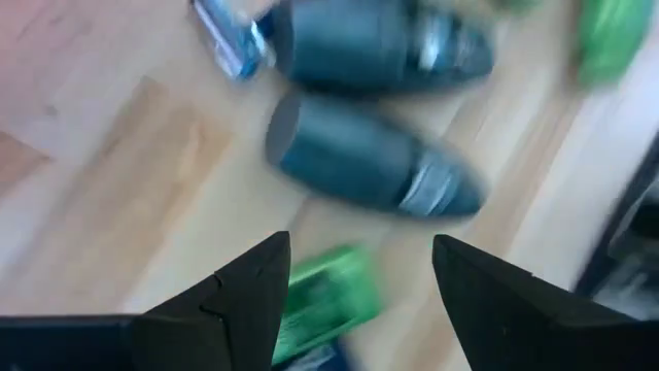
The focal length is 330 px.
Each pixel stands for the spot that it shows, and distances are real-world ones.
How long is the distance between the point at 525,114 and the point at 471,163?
0.158 feet

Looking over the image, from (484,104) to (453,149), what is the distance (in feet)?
0.11

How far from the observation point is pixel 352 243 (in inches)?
6.91

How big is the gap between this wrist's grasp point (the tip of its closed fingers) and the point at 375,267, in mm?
76

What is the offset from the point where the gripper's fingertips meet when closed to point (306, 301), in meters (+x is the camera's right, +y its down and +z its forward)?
(-0.022, 0.030, 0.036)

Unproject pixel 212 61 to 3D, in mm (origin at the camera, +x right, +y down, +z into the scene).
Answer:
(-53, -57, 147)

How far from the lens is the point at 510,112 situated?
197mm

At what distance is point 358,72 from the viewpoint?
0.427 feet

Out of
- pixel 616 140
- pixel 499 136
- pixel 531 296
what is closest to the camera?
pixel 531 296

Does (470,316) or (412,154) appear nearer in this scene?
(470,316)

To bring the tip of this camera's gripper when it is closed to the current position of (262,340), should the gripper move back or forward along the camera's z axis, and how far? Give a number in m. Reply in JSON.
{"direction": "back", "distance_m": 0.032}

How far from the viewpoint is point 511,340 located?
2.68 inches

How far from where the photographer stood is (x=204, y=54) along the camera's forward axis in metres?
0.15

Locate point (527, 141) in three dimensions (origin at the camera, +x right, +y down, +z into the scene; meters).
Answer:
(0.120, -0.029, 0.203)

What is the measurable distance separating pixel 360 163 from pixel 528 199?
135mm

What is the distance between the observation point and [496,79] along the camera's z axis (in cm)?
19.2

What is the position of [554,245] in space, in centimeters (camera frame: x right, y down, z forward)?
(14.6, 3.8, 21.8)

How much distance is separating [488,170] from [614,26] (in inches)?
4.00

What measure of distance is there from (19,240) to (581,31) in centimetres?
29.6

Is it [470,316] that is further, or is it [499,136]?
[499,136]

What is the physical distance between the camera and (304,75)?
126 millimetres

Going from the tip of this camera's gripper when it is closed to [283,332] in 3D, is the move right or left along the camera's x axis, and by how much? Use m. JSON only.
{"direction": "left", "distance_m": 0.031}

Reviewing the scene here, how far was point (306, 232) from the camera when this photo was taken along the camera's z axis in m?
0.17

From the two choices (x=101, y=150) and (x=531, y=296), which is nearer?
(x=531, y=296)

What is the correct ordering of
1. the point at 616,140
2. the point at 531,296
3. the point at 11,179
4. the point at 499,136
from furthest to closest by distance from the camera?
the point at 616,140 > the point at 499,136 > the point at 11,179 > the point at 531,296

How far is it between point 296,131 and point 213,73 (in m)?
0.06

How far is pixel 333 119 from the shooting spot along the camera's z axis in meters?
0.13
